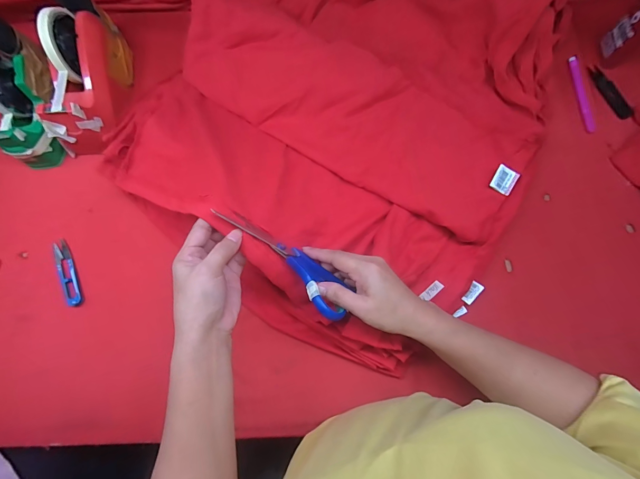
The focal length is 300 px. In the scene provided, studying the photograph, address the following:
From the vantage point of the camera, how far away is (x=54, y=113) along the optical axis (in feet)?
1.327

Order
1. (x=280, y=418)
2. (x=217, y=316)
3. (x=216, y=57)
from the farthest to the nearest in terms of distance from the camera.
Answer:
(x=216, y=57)
(x=280, y=418)
(x=217, y=316)

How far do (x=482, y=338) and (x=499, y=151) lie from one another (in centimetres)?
26.4

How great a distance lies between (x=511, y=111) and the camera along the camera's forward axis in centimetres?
43.5

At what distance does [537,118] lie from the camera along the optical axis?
0.433 metres

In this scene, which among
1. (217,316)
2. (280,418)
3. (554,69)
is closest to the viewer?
(217,316)

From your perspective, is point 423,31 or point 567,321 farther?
point 423,31

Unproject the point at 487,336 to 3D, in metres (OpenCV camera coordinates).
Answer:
(0.179, 0.104, 0.322)

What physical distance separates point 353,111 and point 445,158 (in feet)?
0.485

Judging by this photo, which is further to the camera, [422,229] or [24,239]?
[24,239]

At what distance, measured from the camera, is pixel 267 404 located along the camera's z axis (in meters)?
0.402

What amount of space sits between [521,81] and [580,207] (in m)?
0.206

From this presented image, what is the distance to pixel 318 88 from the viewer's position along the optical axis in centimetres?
43.6

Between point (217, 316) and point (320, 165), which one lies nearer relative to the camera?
point (217, 316)

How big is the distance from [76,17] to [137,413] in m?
0.558

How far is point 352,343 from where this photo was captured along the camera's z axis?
378 millimetres

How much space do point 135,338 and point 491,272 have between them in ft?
1.717

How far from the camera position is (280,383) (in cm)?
40.8

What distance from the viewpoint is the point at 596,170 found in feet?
1.529

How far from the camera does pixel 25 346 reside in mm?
420

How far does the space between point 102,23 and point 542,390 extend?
2.413 ft

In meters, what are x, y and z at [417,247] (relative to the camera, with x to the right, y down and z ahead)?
(0.128, 0.011, 0.398)

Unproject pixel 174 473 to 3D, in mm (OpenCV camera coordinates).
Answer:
(-124, 200, 257)
